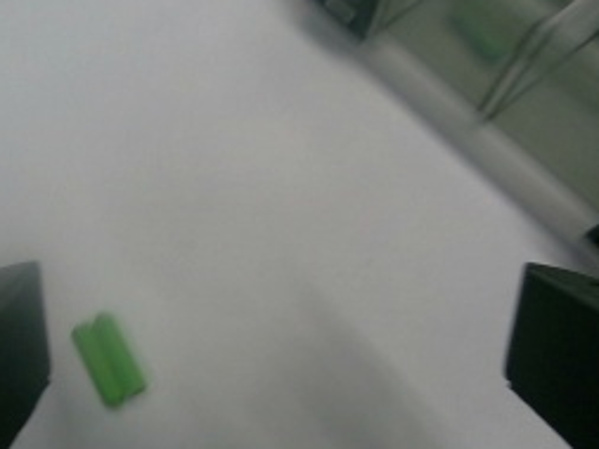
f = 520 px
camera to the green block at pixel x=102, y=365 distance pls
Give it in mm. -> 146mm or so.
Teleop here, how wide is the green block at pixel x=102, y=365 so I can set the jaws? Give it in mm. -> 13mm
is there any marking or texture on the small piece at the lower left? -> a groove running lengthwise down it
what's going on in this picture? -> a blurry view down at a pale, mostly empty surface, with dark gripper jaws poking in at the left and right edges. a small green piece lies near the left jaw. past the surface's edge at the top right there's some out-of-focus stuff, including thin metal-looking bars.
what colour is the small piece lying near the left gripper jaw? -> bright green
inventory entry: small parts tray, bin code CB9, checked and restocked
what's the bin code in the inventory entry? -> the bin code is CB9.
